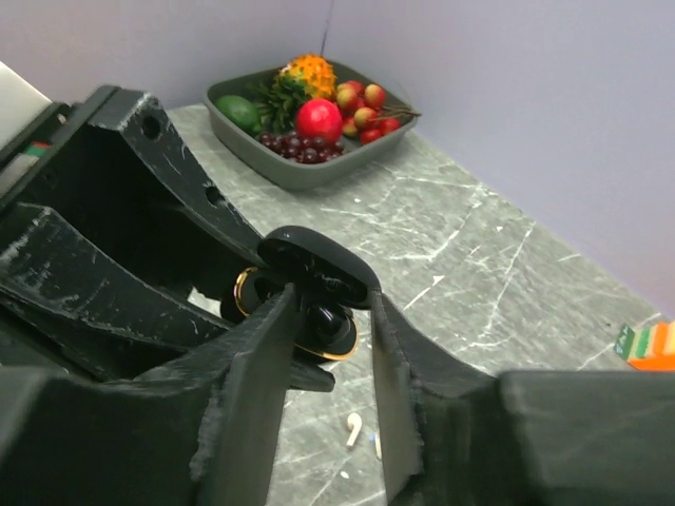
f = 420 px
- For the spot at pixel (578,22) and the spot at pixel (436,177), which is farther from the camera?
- The spot at pixel (436,177).
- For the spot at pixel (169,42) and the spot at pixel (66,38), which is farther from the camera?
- The spot at pixel (169,42).
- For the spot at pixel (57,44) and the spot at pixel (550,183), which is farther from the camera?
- The spot at pixel (550,183).
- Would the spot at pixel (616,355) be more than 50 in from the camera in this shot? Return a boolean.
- False
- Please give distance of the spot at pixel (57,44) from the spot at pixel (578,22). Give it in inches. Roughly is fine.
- Approx. 28 in.
